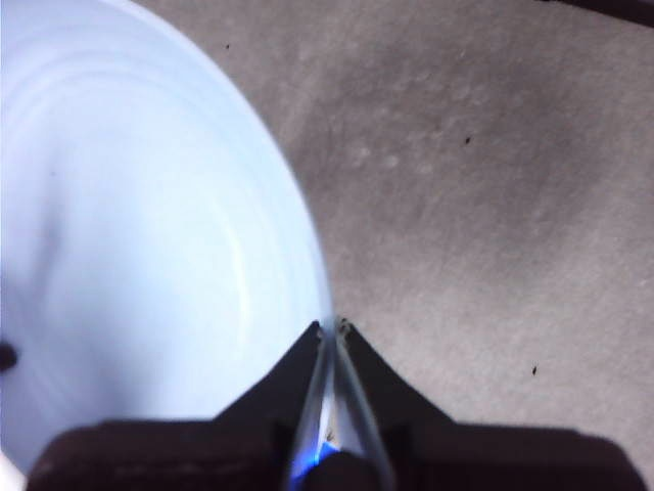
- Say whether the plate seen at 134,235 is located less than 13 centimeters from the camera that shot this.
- no
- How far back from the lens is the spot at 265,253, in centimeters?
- 18.5 centimeters
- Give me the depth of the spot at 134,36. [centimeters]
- 17.7 centimeters
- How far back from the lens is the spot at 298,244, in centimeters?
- 18.4 centimeters
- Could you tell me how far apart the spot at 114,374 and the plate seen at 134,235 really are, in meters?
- 0.064 meters
